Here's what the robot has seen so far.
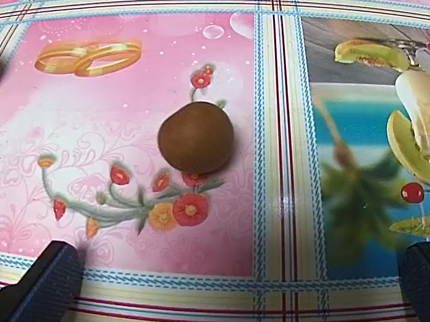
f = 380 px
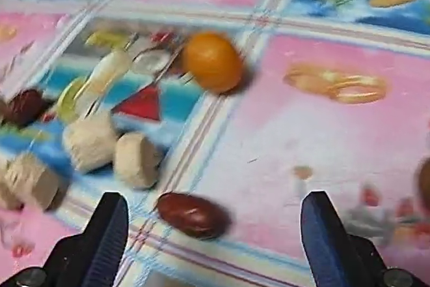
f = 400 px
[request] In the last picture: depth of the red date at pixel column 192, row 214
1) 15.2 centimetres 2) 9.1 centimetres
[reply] 1)
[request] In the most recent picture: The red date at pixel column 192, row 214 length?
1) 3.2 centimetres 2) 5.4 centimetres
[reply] 1)
